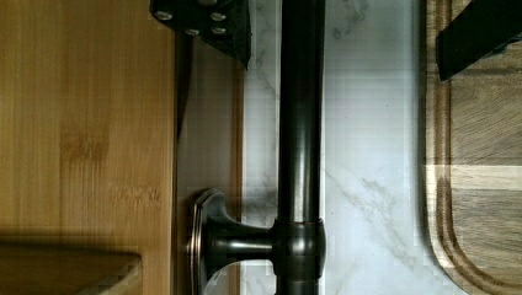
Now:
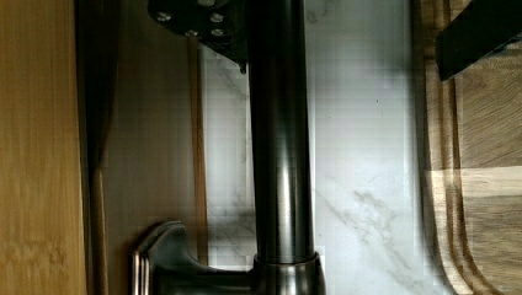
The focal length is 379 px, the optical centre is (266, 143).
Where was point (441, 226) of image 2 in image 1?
[431, 210]
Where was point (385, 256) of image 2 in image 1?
[386, 234]
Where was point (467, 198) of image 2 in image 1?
[455, 189]
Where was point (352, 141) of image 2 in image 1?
[364, 138]
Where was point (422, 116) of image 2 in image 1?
[422, 118]
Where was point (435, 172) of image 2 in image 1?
[429, 166]
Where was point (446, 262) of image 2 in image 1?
[433, 240]
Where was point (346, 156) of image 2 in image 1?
[358, 150]
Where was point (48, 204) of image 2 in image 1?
[151, 162]
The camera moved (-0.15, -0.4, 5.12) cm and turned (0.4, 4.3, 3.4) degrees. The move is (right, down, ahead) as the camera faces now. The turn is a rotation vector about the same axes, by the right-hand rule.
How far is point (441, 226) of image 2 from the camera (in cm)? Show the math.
Same point in image 1: (431, 210)
Lens distortion: small
With the camera's turn undone = (431, 210) rotated by (-0.4, -4.3, -3.4) degrees = (402, 202)
Shift in x = 402 - 441 = -39 px
Pixels from centre = 402 - 266 = 136 px
Depth = (focal length × move right - pixels from centre × move ahead) / shift = (379 × (-0.15) - 136 × 5.12) / (-39) = (-56.85 - 696.32) / (-39) = -753.17 / (-39) = 19.3 cm
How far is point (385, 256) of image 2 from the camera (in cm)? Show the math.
Same point in image 1: (386, 234)
Lens distortion: small
With the camera's turn undone = (386, 234) rotated by (-0.4, -4.3, -3.4) degrees = (361, 229)
Shift in y = 229 - 256 = -27 px
Pixels from centre = 229 - 143 = 86 px
Depth = (focal length × move down - pixels from centre × move ahead) / shift = (379 × (-0.4) - 86 × 5.12) / (-27) = (-151.6 - 440.32) / (-27) = -591.92 / (-27) = 21.9 cm
